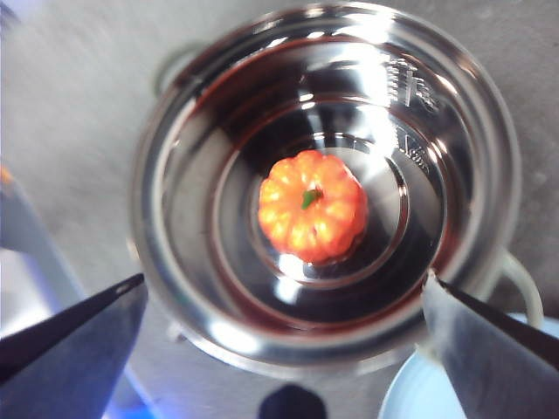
The TCP must translate sideways to align with the orange pumpkin, by 18 mm right.
The horizontal offset in the image from the tool tip to the blue plate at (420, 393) is 104 mm right.
From where the picture was taken, the blue plate is about 307 mm away.
